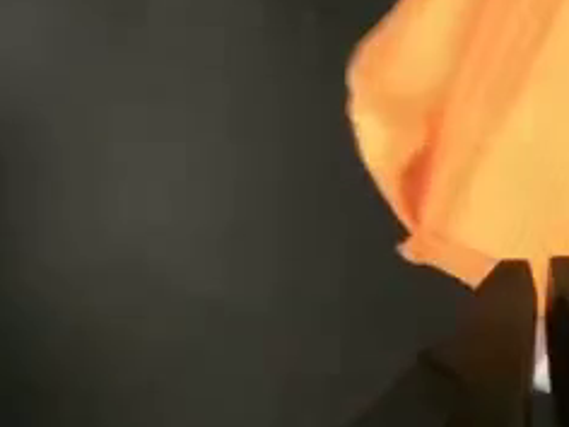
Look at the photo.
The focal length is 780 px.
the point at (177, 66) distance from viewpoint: 24 cm
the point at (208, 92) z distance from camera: 23 cm
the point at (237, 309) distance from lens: 21 cm
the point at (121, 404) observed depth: 23 cm
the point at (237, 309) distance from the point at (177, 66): 8 cm
